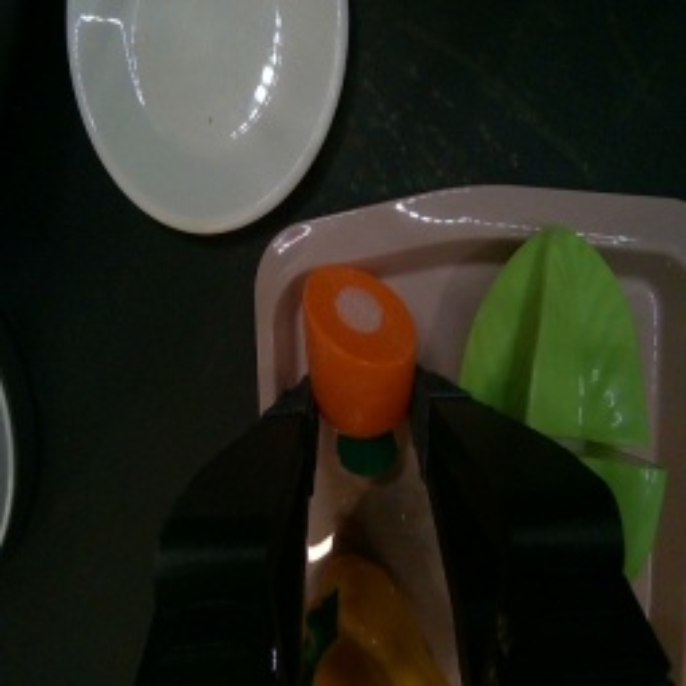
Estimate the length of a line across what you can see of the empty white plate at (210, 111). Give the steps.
Real span ~ 8.8 cm
Edges: (84, 117), (330, 117)
Apparent span = 330 - 84 = 246 px
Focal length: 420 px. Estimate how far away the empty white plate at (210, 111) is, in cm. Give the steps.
Distance from the camera = focal length * real span / apparent span = 420 * 8.8 / 246 = 15.0 cm
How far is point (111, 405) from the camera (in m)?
0.168
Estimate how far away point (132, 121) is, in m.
0.149
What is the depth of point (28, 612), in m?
0.182
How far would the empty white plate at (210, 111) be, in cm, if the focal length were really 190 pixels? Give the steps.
Distance from the camera = focal length * real span / apparent span = 190 * 8.8 / 246 = 6.8 cm
